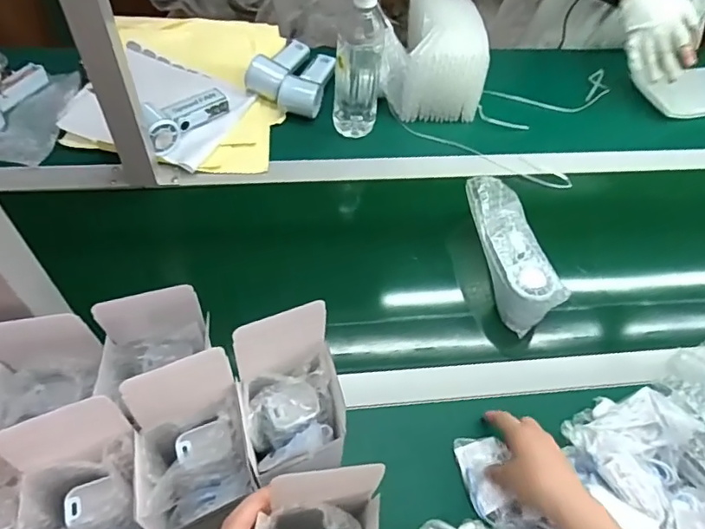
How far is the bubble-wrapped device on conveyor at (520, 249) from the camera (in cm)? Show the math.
Edges: (467, 180), (542, 318)
True size ≈ 20.2 cm
Size in the image = sqrt((542 - 467)^2 + (318 - 180)^2) = 157 px
Focal length ≈ 530 px
Distance from the camera = focal length * true size / size in the image = 530 * 20.2 / 157 = 68.2 cm
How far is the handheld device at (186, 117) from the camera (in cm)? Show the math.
Edges: (146, 127), (229, 109)
True size ≈ 12.6 cm
Size in the image = sqrt((229 - 146)^2 + (127 - 109)^2) = 85 px
Distance from the camera = focal length * true size / size in the image = 530 * 12.6 / 85 = 78.6 cm
